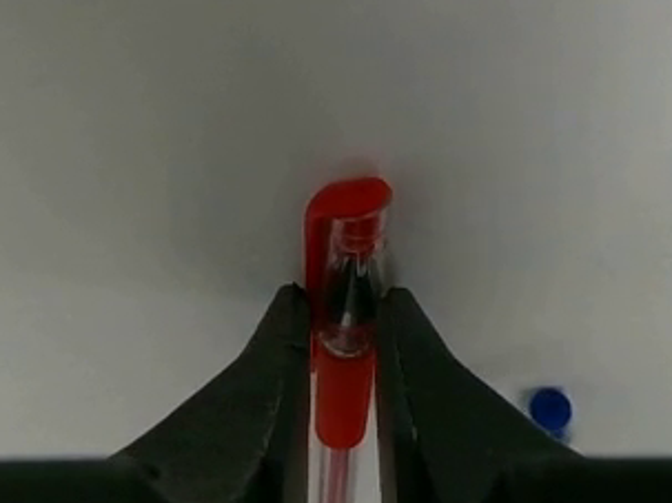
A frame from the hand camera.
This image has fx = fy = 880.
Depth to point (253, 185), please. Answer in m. 0.134 meters or so.
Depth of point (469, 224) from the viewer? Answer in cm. Its depth is about 13.8 centimeters.
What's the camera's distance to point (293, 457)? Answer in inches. 3.6 inches from the camera.
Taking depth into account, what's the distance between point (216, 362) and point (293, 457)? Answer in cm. It's about 8.3 centimeters.
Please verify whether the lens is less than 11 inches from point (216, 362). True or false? true
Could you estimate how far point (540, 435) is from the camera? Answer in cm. Around 8.4 centimeters.
